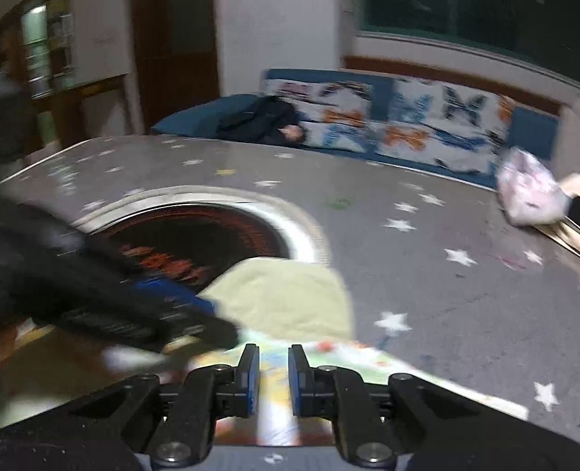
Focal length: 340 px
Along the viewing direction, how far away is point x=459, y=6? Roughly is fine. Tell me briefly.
The depth at point x=459, y=6 is 1853mm.
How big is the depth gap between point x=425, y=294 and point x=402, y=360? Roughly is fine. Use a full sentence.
The offset in depth of point x=425, y=294 relative to point x=402, y=360 is 55mm.
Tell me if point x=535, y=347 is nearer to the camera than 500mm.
Yep
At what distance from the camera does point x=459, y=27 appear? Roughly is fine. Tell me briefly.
The estimated depth of point x=459, y=27 from the camera is 1936mm.
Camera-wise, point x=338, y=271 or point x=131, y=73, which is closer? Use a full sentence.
Of the two, point x=338, y=271 and point x=131, y=73, the one nearest the camera is point x=338, y=271.
